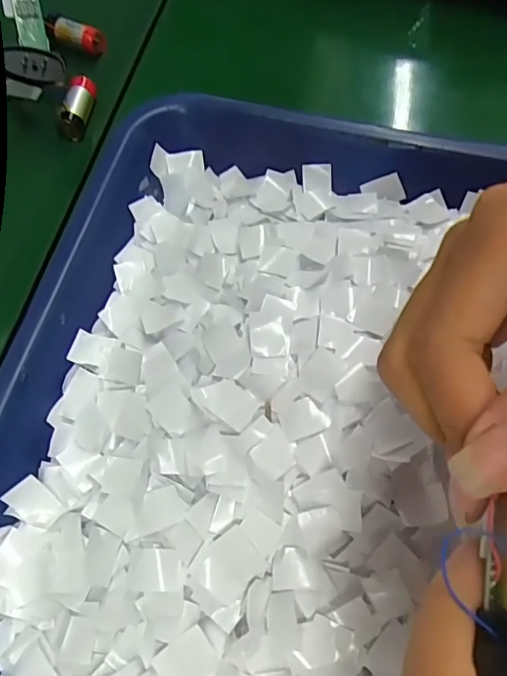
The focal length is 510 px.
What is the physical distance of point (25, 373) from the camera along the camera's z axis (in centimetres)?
21.2

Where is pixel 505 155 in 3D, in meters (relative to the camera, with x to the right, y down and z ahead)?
(0.124, -0.090, 0.251)

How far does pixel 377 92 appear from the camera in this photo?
46.4cm

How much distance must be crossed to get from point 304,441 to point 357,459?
0.02 meters

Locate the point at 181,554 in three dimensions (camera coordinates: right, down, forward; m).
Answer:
(-0.028, 0.085, 0.201)

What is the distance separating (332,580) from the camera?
0.640 feet

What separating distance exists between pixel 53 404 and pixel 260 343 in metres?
0.09

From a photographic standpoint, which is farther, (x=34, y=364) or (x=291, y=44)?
(x=291, y=44)

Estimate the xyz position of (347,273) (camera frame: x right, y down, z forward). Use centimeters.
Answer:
(4.3, -3.0, 23.7)

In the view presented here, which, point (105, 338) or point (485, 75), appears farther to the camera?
point (485, 75)

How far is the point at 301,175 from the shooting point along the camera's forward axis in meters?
0.27

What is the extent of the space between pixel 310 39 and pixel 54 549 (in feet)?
1.39

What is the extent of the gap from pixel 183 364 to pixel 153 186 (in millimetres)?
105

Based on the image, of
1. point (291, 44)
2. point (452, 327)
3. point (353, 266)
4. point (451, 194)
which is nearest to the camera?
point (452, 327)

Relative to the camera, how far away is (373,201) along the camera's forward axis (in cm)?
27.1

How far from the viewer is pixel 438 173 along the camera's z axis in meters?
0.26

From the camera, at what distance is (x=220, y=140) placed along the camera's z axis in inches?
10.78

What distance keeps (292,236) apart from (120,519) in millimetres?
151

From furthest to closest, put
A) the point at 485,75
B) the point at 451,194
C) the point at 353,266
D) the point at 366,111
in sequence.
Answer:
the point at 366,111
the point at 485,75
the point at 451,194
the point at 353,266

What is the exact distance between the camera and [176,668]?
0.18 metres

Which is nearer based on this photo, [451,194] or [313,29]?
[451,194]

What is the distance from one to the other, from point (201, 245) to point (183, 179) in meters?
0.05

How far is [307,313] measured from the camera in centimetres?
23.0
